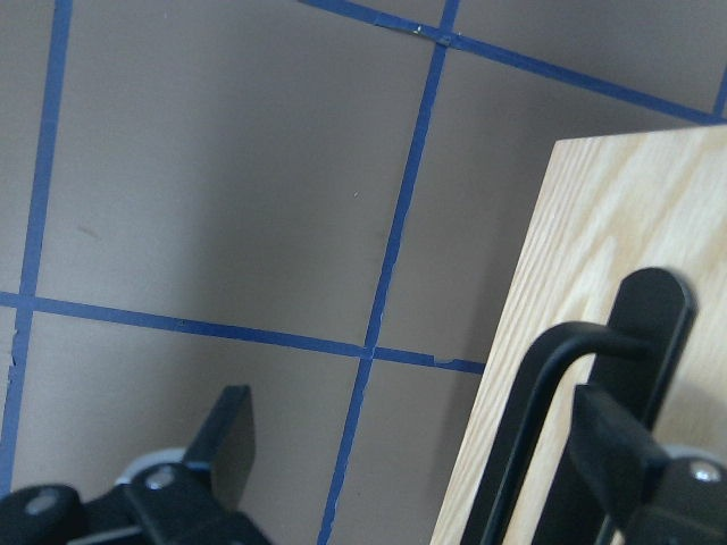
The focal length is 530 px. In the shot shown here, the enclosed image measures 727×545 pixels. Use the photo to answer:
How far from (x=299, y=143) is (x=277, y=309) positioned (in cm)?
12.0

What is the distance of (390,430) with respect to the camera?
42.6 cm

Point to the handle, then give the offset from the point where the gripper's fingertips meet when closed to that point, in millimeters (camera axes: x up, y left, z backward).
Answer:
(546, 386), offset (5, -39, 4)

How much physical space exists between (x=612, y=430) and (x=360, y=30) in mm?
321

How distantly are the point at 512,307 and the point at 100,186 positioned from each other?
0.273 m

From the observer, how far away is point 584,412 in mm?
135

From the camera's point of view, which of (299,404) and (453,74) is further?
(299,404)

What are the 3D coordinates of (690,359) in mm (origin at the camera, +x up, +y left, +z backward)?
(-25, -91, -152)

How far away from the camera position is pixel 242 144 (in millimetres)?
362

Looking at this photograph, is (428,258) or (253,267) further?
(428,258)

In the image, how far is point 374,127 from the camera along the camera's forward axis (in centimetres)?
37.6

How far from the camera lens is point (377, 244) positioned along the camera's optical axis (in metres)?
0.394

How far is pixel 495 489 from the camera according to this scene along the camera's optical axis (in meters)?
0.167

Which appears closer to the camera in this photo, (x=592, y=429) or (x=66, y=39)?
(x=592, y=429)

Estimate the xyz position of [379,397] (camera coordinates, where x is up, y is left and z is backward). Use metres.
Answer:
(-0.100, -0.005, -0.419)

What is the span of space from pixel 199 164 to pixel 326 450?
236 mm

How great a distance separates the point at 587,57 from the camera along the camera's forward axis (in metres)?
0.397

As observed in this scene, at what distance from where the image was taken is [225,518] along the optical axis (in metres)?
0.081
